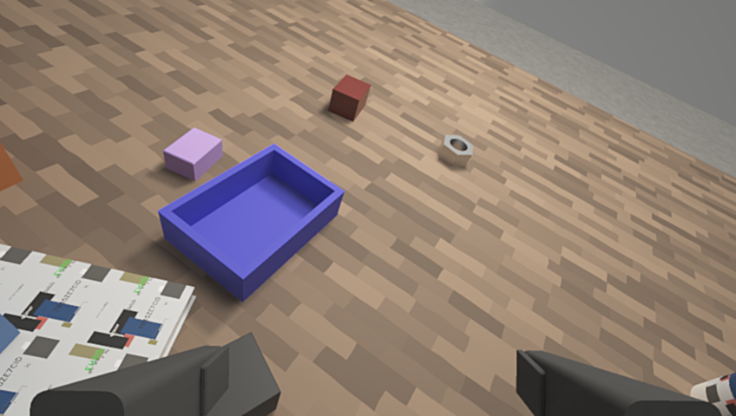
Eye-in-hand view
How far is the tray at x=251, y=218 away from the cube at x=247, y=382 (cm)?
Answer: 15.4
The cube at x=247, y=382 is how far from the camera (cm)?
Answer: 20.3
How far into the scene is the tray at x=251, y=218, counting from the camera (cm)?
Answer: 32.3
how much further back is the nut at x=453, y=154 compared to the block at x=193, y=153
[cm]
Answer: 12.0
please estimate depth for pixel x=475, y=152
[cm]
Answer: 49.7
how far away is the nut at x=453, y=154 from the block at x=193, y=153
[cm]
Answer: 29.3
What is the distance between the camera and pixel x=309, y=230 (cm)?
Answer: 31.1
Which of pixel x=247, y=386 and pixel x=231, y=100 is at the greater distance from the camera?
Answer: pixel x=231, y=100
